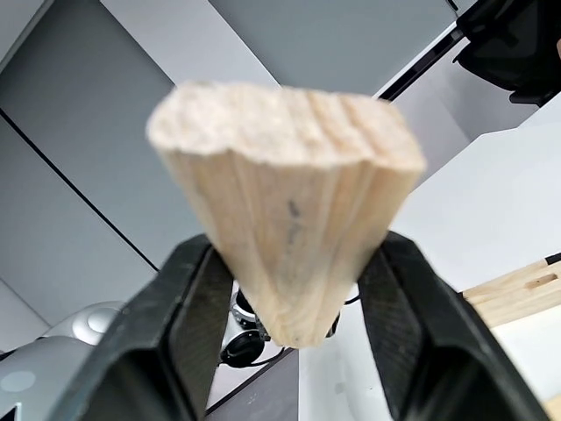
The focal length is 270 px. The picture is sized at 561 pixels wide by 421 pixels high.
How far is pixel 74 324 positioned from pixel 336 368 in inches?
13.93

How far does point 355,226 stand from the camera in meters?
0.064

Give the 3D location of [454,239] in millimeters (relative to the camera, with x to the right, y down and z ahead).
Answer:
(302, 28, 473)

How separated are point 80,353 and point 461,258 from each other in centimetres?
49.9

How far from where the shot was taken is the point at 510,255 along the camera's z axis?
35.7 cm

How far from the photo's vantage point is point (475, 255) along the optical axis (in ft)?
1.326

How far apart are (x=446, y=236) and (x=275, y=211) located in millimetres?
530

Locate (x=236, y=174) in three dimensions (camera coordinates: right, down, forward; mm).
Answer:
(-10, -11, 57)

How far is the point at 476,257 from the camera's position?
1.311 feet

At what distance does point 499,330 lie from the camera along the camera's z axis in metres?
0.288

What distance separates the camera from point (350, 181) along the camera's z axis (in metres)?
0.057

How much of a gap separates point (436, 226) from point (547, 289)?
0.292 meters

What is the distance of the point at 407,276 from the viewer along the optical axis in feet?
0.204

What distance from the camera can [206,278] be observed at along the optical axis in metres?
0.068

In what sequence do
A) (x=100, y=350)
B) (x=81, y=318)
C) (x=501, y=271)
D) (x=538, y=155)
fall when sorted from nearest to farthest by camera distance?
(x=100, y=350) < (x=81, y=318) < (x=501, y=271) < (x=538, y=155)

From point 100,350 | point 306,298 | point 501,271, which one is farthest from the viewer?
point 501,271

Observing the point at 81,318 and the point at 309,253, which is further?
the point at 81,318

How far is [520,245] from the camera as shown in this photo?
359 millimetres

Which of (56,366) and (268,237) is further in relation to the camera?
(56,366)

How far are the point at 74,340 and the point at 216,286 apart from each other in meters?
0.263

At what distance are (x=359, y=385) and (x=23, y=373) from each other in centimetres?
35.7

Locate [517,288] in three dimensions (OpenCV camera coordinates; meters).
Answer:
(0.257, 0.071, 0.291)
